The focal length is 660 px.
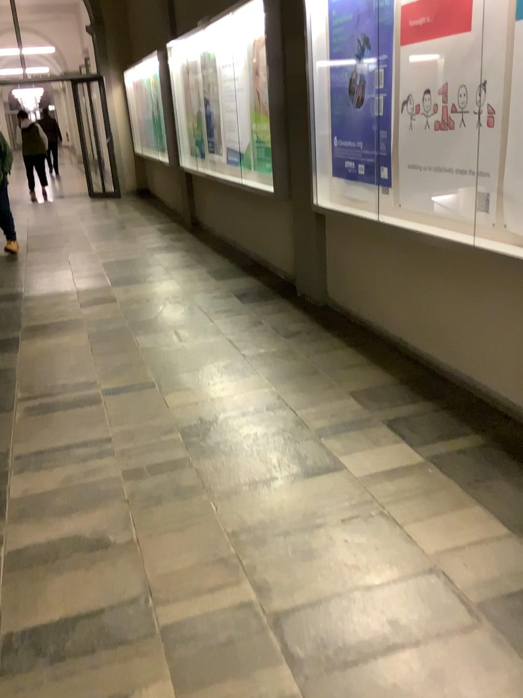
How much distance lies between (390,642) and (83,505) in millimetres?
1308

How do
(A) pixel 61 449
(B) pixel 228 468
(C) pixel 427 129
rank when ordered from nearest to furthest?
(B) pixel 228 468 → (A) pixel 61 449 → (C) pixel 427 129

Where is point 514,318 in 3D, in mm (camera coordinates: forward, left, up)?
(2891, -1105, 131)

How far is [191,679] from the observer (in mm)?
1731

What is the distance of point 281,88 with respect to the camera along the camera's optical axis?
4758 mm

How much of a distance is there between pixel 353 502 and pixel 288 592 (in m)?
0.55

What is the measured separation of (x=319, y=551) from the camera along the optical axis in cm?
221

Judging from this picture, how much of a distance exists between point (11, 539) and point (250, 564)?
898mm

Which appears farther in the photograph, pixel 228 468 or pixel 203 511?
pixel 228 468

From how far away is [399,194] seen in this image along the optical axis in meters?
3.58

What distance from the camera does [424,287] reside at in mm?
3608

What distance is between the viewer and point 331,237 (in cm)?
464

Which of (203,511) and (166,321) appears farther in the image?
(166,321)

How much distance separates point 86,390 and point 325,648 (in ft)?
7.49

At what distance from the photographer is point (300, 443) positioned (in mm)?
2954

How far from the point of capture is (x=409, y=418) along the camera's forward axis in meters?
3.14

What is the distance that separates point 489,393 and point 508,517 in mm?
884

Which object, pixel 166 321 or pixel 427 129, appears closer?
pixel 427 129

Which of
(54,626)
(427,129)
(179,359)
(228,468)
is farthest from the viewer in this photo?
(179,359)

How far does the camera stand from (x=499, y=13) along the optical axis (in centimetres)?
263

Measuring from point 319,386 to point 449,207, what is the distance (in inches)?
44.2

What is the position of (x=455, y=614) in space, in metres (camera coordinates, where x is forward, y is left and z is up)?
(1.90, -0.56, -0.76)

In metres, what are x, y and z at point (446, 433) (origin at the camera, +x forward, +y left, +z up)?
(2.97, -0.83, -0.38)
